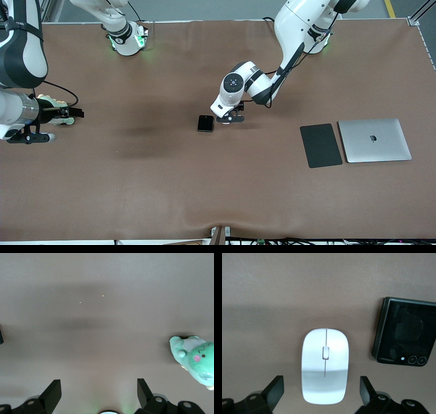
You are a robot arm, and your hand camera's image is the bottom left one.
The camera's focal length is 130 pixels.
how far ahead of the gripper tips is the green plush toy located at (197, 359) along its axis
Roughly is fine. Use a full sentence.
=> Along the gripper's pointing direction, the green plush toy located at (197, 359) lies ahead of the fingertips by 7 in.
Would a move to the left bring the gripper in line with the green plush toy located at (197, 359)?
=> no
